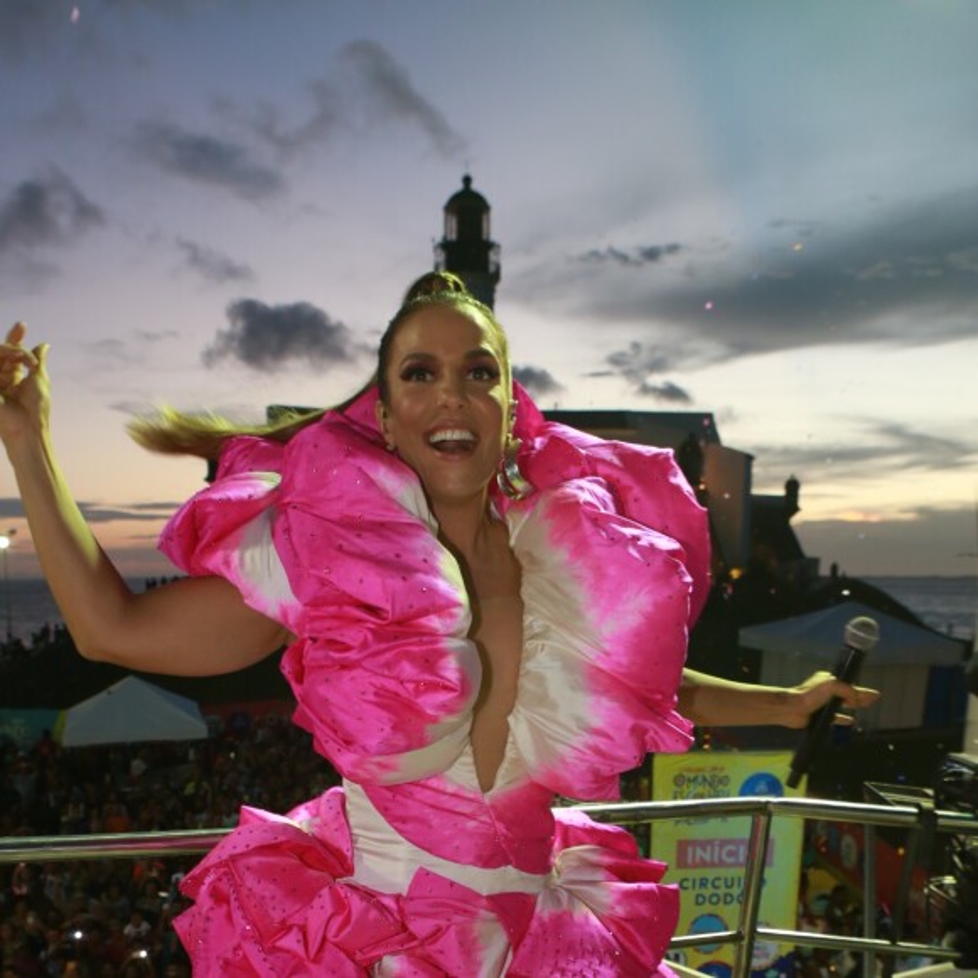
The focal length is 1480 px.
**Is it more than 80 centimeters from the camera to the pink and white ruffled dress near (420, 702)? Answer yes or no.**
Yes.

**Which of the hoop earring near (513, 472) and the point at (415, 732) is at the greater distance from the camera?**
Probably the hoop earring near (513, 472).

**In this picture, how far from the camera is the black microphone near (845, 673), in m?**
The camera is 1.829 meters from the black microphone near (845, 673).

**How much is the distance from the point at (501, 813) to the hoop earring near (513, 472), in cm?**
approx 38.4 centimeters

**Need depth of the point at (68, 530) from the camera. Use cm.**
Somewhere near 143.4 centimeters.

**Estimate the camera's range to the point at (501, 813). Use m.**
Close to 1.524 meters.

